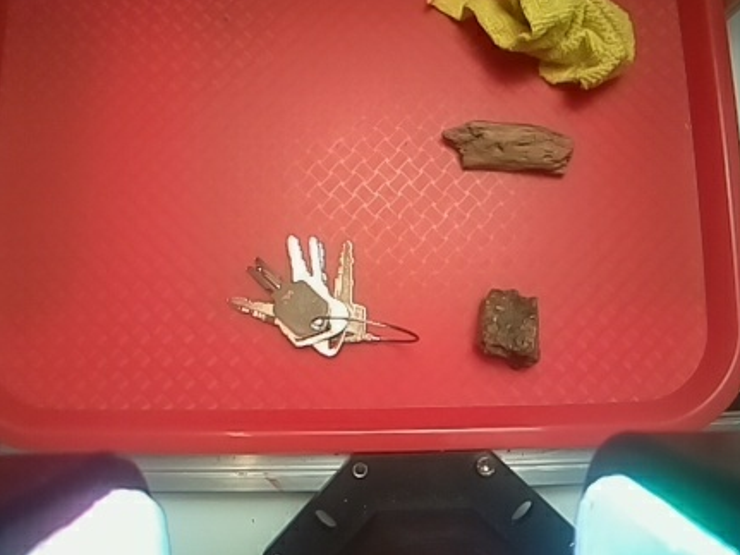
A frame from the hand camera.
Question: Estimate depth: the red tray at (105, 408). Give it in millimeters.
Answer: About 286 mm.

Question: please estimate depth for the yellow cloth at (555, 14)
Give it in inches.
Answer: About 10.6 in.

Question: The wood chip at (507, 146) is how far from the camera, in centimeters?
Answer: About 29.8 cm.

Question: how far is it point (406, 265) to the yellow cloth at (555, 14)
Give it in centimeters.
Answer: About 14.1 cm.

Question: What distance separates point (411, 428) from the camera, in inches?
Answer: About 10.9 in.

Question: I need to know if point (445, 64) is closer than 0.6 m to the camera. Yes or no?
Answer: Yes.

